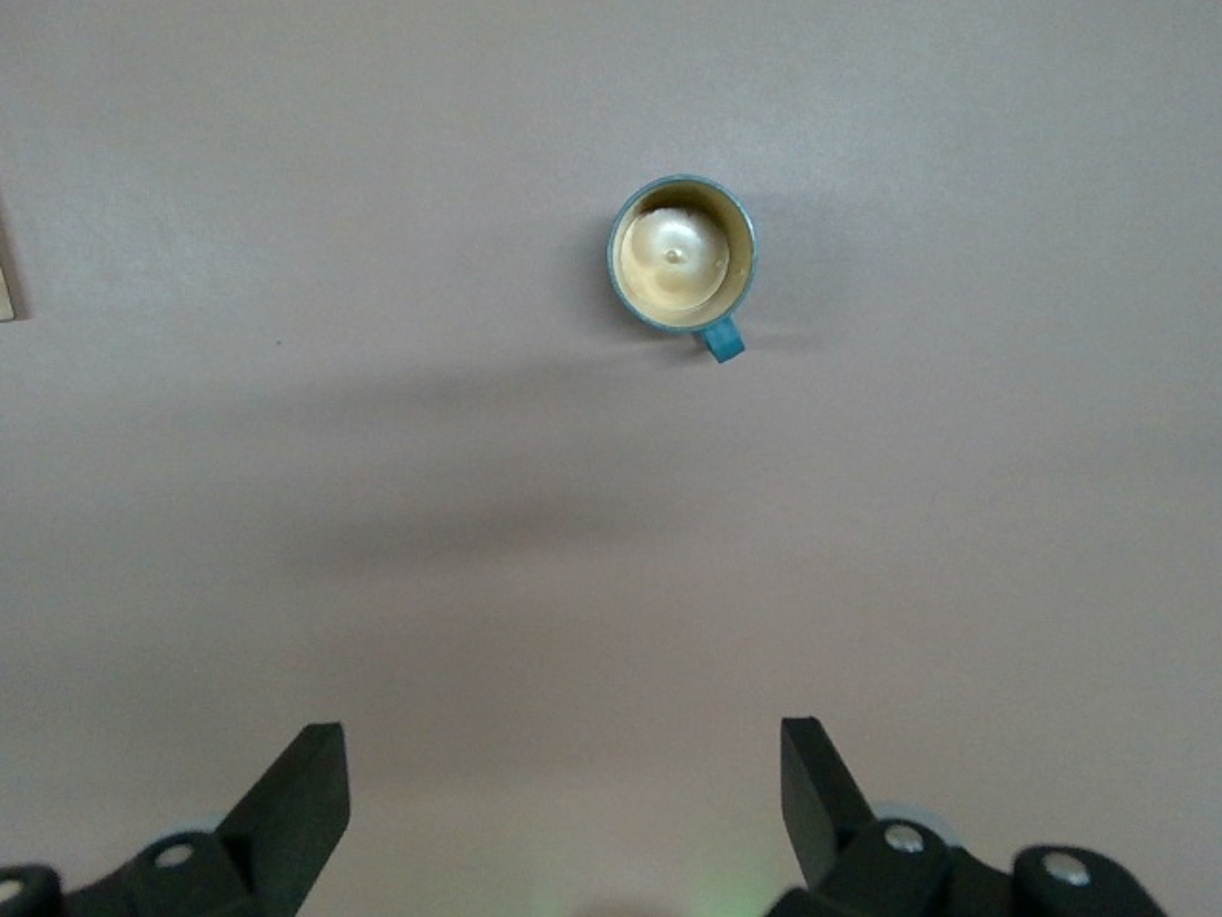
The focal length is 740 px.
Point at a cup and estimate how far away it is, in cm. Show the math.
Position in the image: (680, 249)
Endpoints: (671, 330), (691, 177)
Size in the image = sqrt((691 - 671)^2 + (330 - 177)^2) = 154 px
True size: about 9.2 cm
Depth = focal length * true size / size in the image = 740 * 9.2 / 154 = 44.2 cm
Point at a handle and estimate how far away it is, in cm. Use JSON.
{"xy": [722, 339], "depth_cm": 47.0}
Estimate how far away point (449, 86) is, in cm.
46.9
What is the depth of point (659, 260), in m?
0.486
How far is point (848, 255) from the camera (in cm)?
48.6
